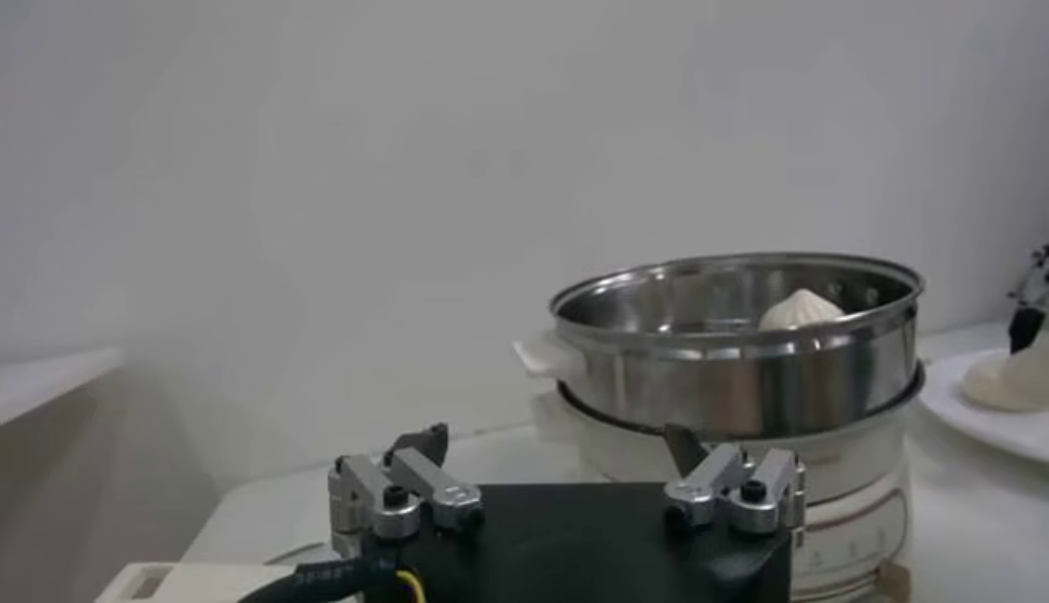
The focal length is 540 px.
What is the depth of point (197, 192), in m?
0.628
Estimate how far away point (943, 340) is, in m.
0.845
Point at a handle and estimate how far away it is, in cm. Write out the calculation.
Position in the image: (551, 361)
Edge pixels: (523, 366), (574, 348)
Apparent span = √((574 - 523)² + (366 - 348)²) = 54 px
Actual span ≈ 4.2 cm
Depth = focal length · actual span / apparent span = 540 · 4.2 / 54 = 42.0 cm
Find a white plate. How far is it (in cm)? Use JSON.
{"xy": [1013, 431], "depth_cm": 54.5}
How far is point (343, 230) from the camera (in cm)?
66.9
